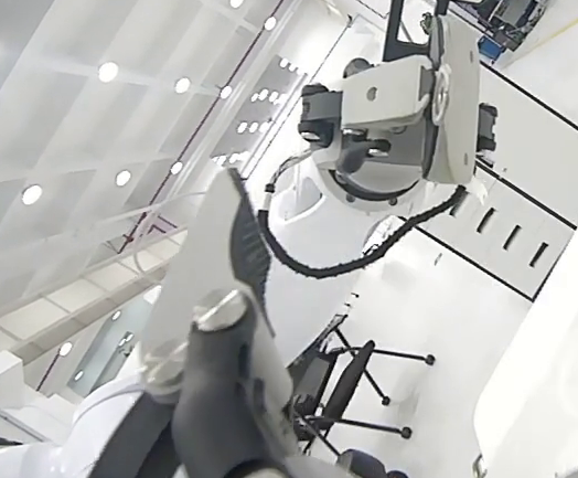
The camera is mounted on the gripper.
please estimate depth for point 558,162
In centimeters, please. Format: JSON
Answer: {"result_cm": 181.5}
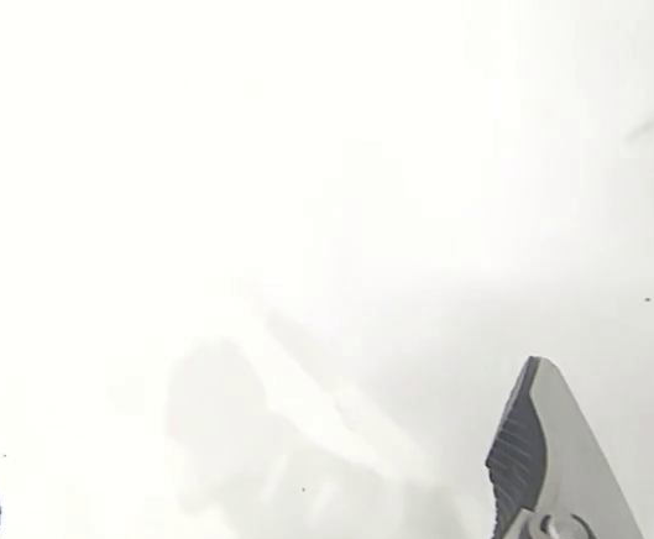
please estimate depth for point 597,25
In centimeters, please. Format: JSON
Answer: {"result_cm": 17.4}
